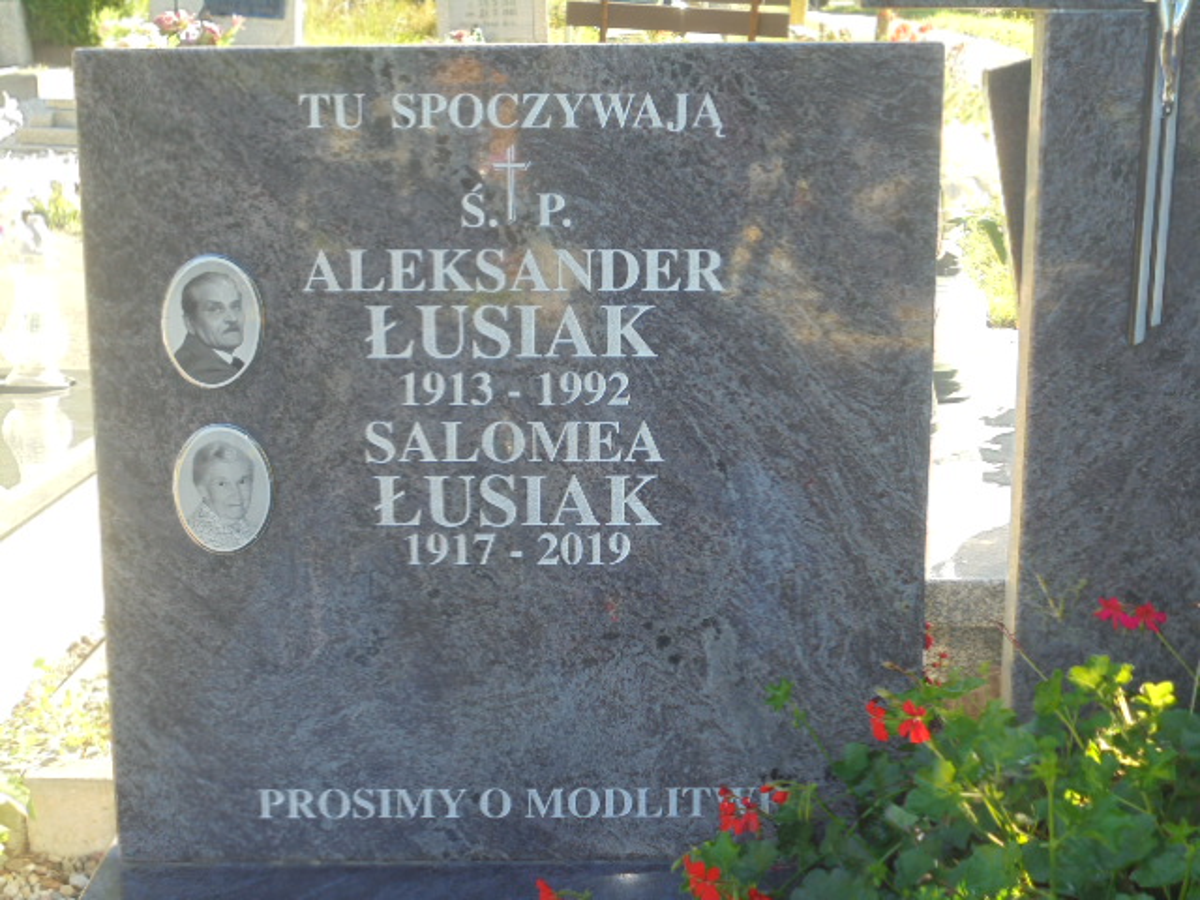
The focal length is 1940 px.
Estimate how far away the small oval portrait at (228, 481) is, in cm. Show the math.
Opposite edges: (221, 425), (221, 553)
Real size ≈ 11.8 cm
Size in pixels = 553 - 425 = 128 px
Depth = focal length × real size / size in pixels = 1940 × 11.8 / 128 = 178.8 cm
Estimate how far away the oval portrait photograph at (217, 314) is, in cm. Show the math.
Opposite edges: (211, 255), (211, 388)
Real size ≈ 12.0 cm
Size in pixels = 388 - 255 = 133 px
Depth = focal length × real size / size in pixels = 1940 × 12.0 / 133 = 175.0 cm
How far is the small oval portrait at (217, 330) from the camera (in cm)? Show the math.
Opposite edges: (211, 256), (211, 388)
Real size ≈ 11.9 cm
Size in pixels = 388 - 256 = 132 px
Depth = focal length × real size / size in pixels = 1940 × 11.9 / 132 = 174.9 cm
